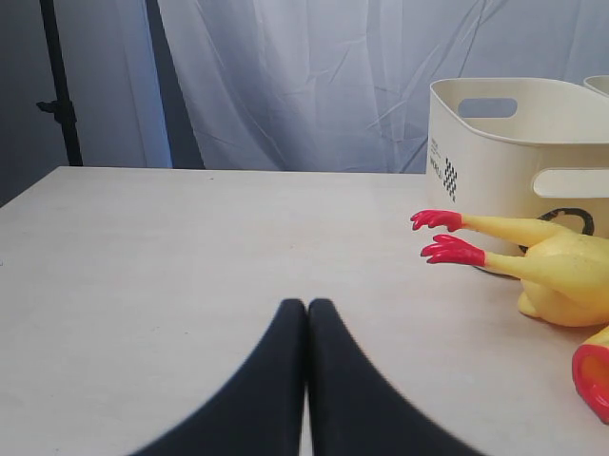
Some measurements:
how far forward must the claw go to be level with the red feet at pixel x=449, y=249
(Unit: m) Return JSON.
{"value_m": 0.219}
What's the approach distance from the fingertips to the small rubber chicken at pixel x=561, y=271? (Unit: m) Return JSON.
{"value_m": 0.213}
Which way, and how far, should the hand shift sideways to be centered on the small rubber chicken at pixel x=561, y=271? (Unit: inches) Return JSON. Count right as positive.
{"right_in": 7.5}
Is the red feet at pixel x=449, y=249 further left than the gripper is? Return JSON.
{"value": false}
